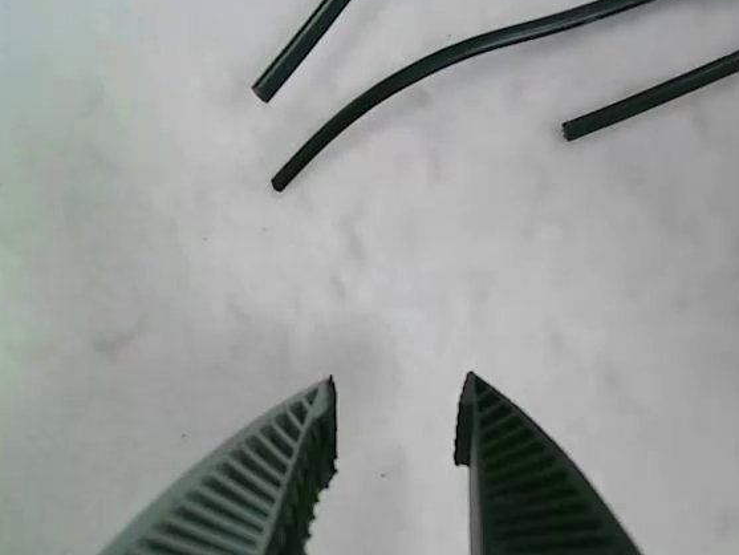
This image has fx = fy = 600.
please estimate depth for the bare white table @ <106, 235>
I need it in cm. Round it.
16 cm
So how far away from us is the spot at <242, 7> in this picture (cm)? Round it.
15 cm
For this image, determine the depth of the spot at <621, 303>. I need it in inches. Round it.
6 in
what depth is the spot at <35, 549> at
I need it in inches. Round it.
6 in
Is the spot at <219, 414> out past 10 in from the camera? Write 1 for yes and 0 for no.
0
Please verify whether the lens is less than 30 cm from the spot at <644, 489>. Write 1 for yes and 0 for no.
1
